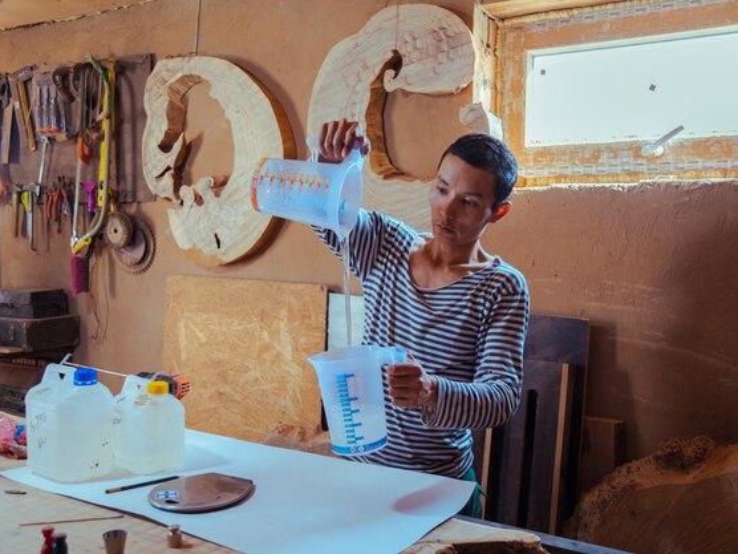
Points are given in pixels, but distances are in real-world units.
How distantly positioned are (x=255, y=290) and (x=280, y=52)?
3.39 ft

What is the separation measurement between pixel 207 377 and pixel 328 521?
6.67ft

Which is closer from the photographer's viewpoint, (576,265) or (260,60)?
(576,265)

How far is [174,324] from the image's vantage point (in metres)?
3.29

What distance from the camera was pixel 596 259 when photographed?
226 cm

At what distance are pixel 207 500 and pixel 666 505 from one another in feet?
4.45

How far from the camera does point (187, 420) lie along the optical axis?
321 centimetres

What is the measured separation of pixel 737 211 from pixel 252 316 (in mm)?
1908

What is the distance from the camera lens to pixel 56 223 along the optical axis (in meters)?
3.82

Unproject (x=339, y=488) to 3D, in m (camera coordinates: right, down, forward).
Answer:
(-0.06, 0.42, 1.39)

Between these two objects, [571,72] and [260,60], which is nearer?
[571,72]

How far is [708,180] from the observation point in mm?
2098

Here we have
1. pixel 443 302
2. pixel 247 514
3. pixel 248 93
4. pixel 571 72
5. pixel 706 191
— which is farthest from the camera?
pixel 248 93

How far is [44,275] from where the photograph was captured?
12.7 ft

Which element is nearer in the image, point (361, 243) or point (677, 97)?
point (361, 243)

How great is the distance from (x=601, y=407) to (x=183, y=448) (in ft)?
4.51

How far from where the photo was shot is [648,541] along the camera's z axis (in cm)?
199

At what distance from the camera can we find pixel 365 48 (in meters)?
2.66

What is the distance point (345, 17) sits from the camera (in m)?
2.83

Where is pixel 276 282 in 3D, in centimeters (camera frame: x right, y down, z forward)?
(-39, 2, 298)

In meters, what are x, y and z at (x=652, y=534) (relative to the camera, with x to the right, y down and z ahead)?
(0.81, 0.74, 1.98)

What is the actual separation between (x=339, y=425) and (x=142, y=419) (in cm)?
42

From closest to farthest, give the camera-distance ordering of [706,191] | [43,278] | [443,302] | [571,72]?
[443,302]
[706,191]
[571,72]
[43,278]
